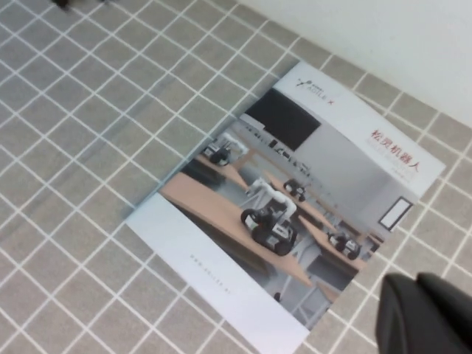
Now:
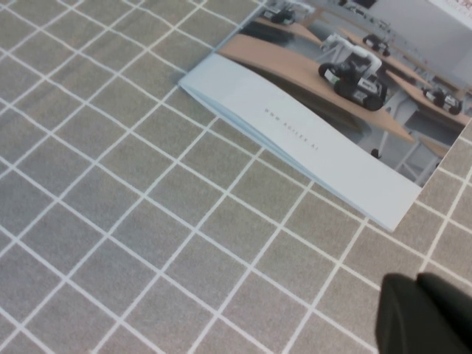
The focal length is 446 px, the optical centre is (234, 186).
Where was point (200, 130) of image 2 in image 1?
[139, 265]
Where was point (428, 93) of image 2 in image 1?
[332, 237]
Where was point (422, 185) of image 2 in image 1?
[310, 328]
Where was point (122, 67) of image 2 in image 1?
[81, 202]
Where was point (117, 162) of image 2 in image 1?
[69, 296]
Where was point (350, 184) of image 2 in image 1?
[252, 325]
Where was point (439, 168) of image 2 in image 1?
[330, 311]
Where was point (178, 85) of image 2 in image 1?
[125, 222]
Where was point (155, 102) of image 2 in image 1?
[106, 237]
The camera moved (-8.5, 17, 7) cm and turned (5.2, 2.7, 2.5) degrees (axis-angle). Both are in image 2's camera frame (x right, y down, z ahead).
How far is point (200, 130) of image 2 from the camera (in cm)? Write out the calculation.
In image 1: (139, 265)
Lens distortion: small
Corrected for the turn = (139, 265) rotated by (-5.2, -2.7, -2.5) degrees = (119, 313)
Parallax in y = 313 - 130 = 183 px
Pixels from centre = 313 - 186 = 127 px
Depth = (focal length · move down - pixels from centre · move ahead) / parallax = (446 · 17 - 127 · 7) / 183 = (7582 - 889) / 183 = 6693 / 183 = 36.6 cm
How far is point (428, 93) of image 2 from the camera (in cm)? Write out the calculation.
In image 1: (332, 237)
Lens distortion: small
Corrected for the turn = (332, 237) rotated by (-5.2, -2.7, -2.5) degrees = (314, 274)
Parallax in y = 274 - 93 = 181 px
Pixels from centre = 274 - 186 = 88 px
Depth = (focal length · move down - pixels from centre · move ahead) / parallax = (446 · 17 - 88 · 7) / 181 = (7582 - 616) / 181 = 6966 / 181 = 38.5 cm
